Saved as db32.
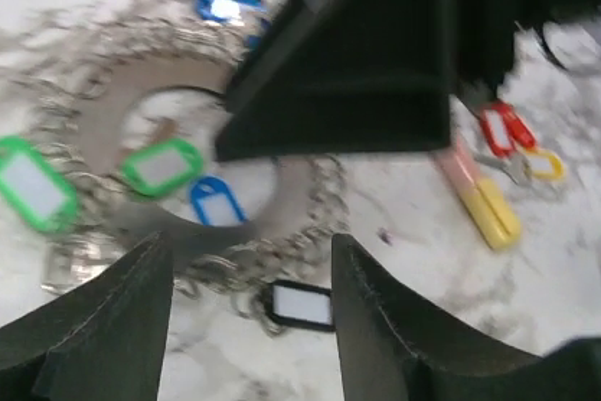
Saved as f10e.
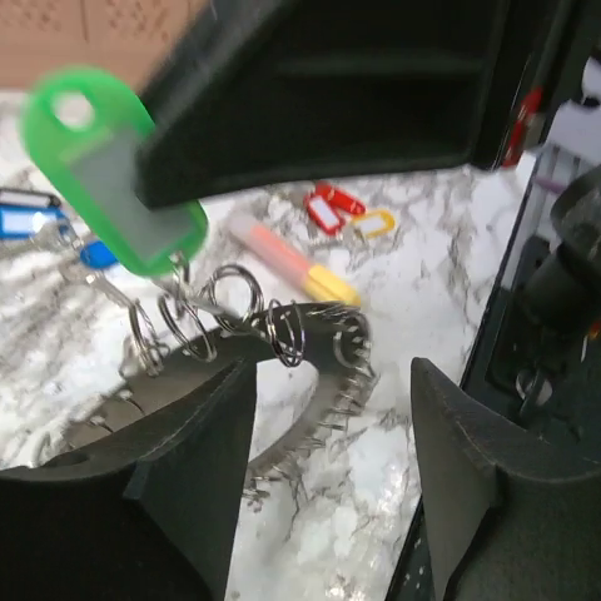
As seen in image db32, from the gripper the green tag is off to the left.
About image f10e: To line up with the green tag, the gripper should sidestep left.
